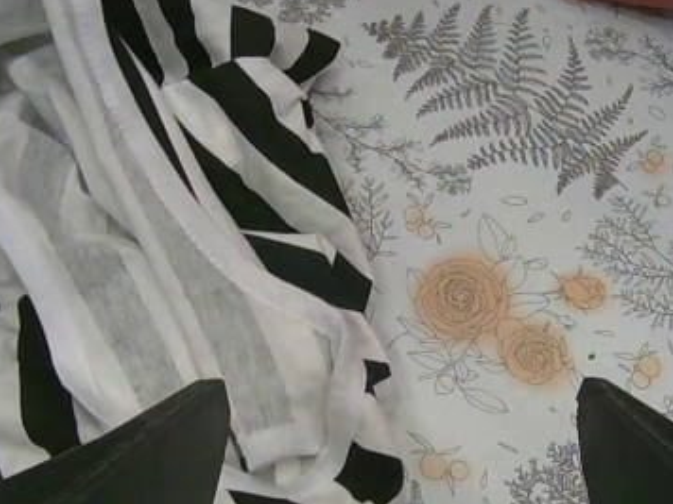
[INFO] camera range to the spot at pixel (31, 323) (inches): 12.9
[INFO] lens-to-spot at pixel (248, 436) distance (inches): 10.4
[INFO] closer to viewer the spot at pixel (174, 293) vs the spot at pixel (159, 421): spot at pixel (159, 421)
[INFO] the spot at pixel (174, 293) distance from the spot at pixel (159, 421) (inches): 6.7
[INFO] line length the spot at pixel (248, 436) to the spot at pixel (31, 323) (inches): 4.8
